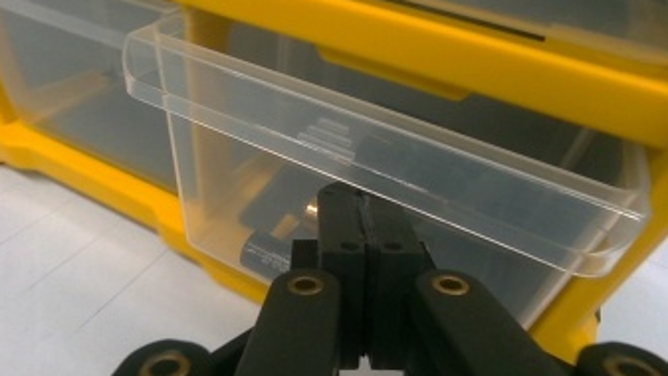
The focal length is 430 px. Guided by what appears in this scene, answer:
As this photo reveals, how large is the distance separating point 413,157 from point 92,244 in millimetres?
164

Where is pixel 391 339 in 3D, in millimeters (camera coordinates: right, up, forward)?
(11, -29, 81)

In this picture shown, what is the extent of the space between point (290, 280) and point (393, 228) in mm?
25

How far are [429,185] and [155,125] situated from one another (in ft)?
0.38

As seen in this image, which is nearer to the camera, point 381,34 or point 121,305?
point 381,34

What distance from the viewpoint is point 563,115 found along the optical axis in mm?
91

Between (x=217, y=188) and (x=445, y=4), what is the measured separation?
0.304 feet

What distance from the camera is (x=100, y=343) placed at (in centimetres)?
15.2

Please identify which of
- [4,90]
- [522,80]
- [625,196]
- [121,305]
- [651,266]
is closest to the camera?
[625,196]

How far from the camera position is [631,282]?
209mm

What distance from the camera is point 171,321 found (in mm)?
162

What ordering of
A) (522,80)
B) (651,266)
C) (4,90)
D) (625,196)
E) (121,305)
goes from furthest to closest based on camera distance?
(651,266) → (4,90) → (121,305) → (522,80) → (625,196)

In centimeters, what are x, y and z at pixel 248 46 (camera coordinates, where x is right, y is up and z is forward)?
(-2.6, 4.3, 13.1)

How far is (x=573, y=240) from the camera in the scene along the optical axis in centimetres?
7.1

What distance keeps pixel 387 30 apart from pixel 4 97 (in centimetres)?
18.8

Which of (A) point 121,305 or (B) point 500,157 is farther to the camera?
(A) point 121,305

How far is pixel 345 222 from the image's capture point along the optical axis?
0.09 metres

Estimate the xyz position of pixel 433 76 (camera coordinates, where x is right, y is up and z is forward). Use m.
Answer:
(0.022, 0.025, 0.098)

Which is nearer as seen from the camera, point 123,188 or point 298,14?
point 298,14

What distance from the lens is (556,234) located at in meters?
0.07

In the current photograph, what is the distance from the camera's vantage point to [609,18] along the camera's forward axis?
8.5 centimetres

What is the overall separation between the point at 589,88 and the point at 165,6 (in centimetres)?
10.8

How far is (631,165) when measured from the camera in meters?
0.09
